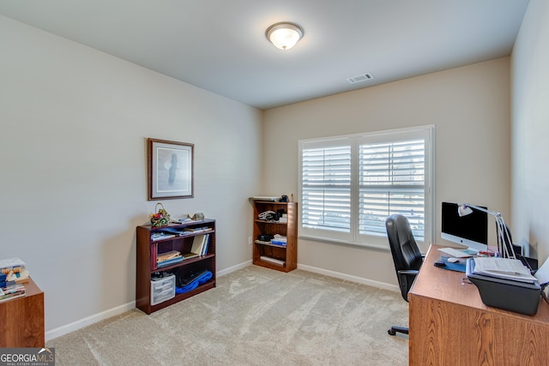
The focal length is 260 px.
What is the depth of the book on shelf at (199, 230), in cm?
328.2
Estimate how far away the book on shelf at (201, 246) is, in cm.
335.7
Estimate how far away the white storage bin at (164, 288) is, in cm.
282.6
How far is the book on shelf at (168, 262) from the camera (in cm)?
293.4
